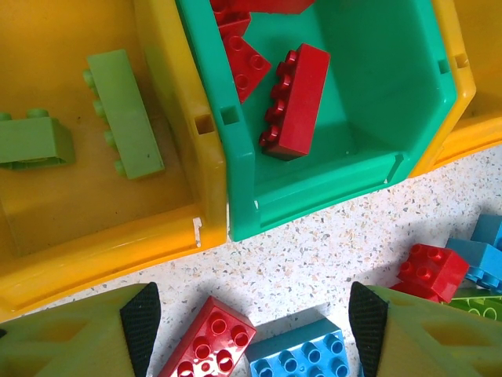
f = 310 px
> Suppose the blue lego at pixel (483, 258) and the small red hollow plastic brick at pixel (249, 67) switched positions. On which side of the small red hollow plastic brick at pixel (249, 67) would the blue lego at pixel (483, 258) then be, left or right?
left
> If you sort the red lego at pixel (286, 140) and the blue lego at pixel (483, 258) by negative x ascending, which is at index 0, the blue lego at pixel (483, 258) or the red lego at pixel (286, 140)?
the blue lego
